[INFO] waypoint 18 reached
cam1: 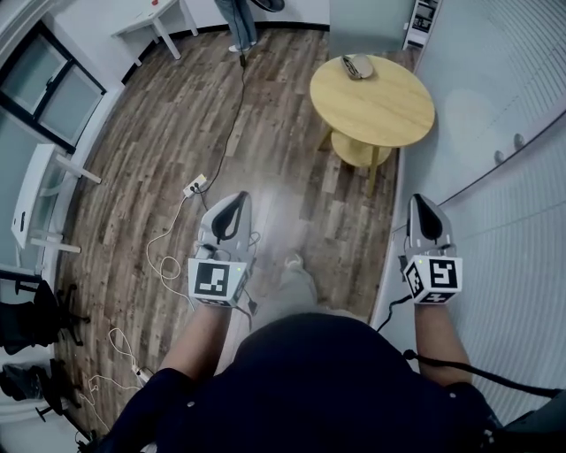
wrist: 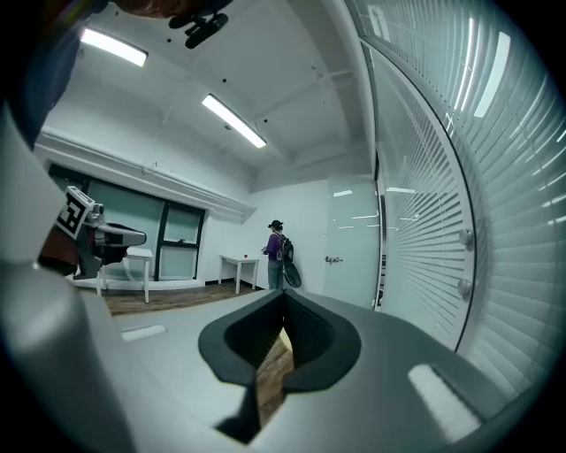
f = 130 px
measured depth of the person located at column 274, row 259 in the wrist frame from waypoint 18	2.20 meters
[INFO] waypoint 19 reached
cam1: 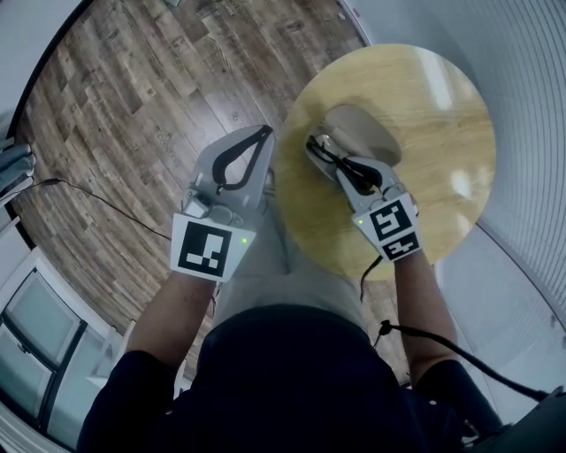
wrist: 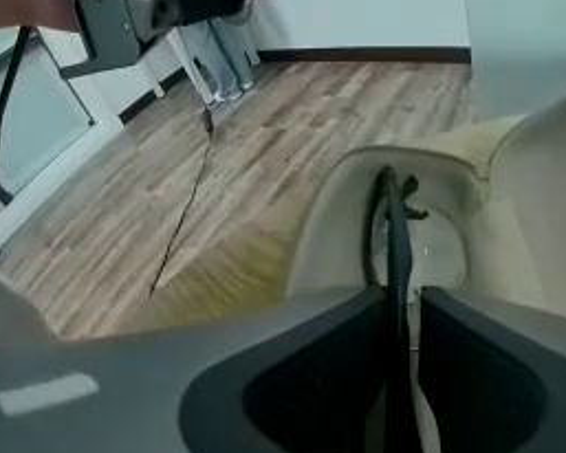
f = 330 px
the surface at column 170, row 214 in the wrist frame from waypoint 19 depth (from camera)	1.57 meters
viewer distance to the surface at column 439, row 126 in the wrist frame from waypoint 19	1.20 meters
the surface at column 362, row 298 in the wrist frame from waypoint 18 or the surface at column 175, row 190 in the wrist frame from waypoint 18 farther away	The surface at column 175, row 190 in the wrist frame from waypoint 18
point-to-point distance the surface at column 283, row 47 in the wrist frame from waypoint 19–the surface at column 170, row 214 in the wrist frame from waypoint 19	1.35 meters
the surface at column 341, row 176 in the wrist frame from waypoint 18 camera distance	1.94 meters
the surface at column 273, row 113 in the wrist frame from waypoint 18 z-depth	2.01 meters
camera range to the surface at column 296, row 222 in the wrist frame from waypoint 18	2.77 meters
